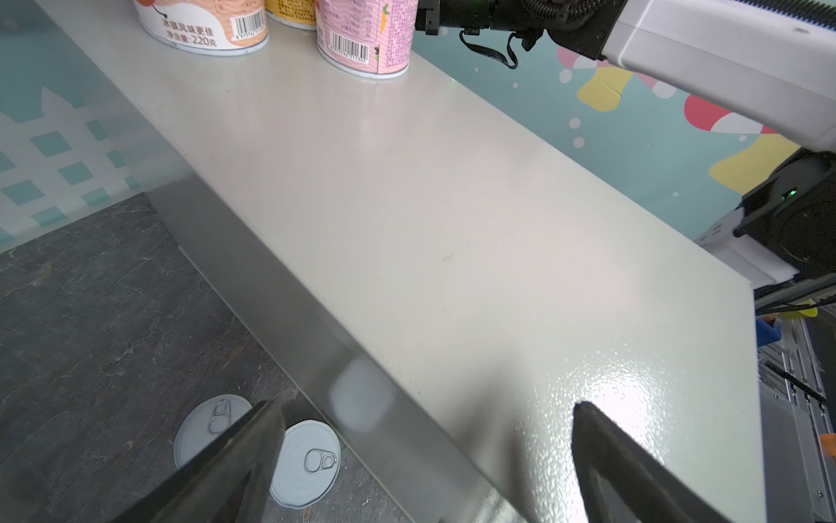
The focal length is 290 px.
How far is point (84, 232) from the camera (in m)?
0.449
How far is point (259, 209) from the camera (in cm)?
13.4
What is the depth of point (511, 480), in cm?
9.9
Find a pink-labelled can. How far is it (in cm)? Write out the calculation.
Pixel: (364, 29)
Edges: (317, 39), (412, 39)
Span in pixels = 412 - 317 = 95 px
Real span ≈ 7.0 cm
Depth = focal length × real span / span in pixels = 290 × 7.0 / 95 = 21.4 cm
